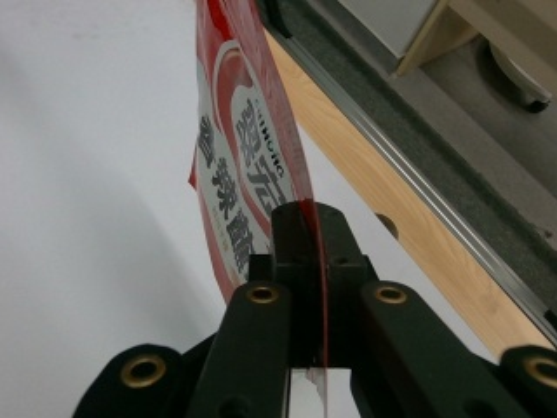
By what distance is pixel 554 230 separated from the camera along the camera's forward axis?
132.1 centimetres

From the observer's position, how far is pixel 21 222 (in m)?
0.357

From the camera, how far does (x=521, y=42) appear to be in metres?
1.152

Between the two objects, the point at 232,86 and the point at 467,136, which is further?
the point at 467,136

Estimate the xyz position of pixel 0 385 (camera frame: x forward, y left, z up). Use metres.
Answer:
(0.295, 0.223, -0.142)

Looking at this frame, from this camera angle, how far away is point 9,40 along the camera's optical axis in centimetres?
45.2

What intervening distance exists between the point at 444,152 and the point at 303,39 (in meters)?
0.699

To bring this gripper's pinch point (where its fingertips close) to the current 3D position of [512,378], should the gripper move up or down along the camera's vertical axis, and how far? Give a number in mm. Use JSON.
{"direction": "down", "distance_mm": 17}

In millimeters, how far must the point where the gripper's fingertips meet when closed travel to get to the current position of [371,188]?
398

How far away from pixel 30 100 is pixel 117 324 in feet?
0.919

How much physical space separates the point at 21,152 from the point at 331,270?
1.394 feet

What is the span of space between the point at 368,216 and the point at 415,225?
0.250 ft

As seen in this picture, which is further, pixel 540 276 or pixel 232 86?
pixel 540 276

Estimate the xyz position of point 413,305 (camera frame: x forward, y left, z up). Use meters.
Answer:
(0.069, -0.025, -0.018)

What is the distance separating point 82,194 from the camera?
384 mm

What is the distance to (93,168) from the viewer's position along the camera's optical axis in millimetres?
400

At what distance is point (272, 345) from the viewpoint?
60 millimetres

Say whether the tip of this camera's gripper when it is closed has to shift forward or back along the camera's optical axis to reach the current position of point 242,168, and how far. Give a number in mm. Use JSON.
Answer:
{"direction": "forward", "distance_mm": 51}

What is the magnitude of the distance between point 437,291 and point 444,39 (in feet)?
4.657

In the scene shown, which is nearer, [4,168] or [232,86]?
[232,86]

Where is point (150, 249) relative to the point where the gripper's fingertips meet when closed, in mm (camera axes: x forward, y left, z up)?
(260, 134, -32)

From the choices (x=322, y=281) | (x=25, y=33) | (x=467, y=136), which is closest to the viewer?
(x=322, y=281)

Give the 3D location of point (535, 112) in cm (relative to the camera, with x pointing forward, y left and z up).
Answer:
(159.7, -107.5, 40.5)

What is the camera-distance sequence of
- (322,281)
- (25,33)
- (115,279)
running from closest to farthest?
(322,281)
(115,279)
(25,33)

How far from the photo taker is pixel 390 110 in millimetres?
1422

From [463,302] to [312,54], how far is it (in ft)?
4.102

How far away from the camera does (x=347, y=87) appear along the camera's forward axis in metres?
1.428
